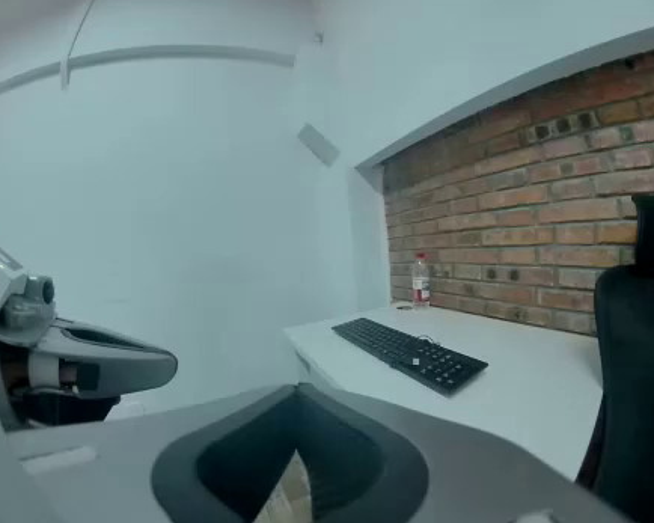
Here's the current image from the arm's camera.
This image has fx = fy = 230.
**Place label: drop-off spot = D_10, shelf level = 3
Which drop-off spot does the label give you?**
D_10

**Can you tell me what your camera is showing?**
I see a white desk with a black keyboard and a clear bottle with a red cap beside a brick wall, with a black chair at the right, plain pale walls, and grey robot parts in the foreground and at the left.

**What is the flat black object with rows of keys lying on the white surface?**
It is a computer keyboard.

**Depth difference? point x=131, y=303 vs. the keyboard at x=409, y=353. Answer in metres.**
0.272 m

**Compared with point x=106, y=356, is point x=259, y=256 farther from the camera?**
yes

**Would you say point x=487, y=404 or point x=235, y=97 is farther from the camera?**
point x=235, y=97

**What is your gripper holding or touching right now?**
Nothing that I can clearly see

